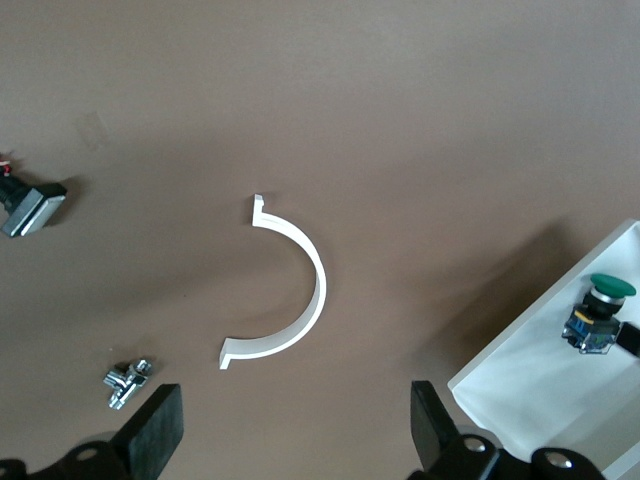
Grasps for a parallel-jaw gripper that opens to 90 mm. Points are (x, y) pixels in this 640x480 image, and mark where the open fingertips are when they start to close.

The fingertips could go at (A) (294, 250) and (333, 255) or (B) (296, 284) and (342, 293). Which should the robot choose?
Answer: B

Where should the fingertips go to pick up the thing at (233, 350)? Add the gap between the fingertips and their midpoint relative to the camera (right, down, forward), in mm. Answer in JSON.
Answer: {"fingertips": [[304, 296], [331, 300]], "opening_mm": 32, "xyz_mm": [-6, 60, 431]}

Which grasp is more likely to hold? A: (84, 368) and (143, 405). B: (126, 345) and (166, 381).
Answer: A

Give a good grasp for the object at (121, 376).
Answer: [[106, 359], [144, 395]]

